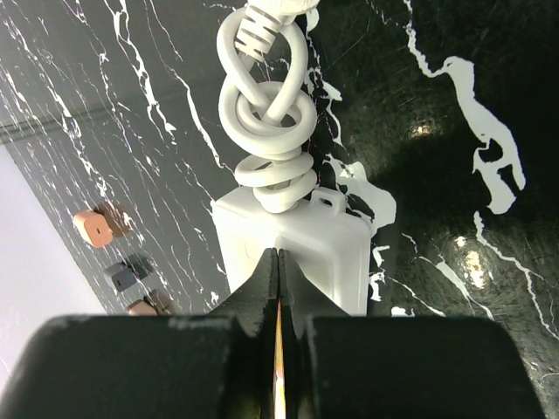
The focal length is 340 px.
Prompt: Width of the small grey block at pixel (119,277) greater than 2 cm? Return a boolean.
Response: True

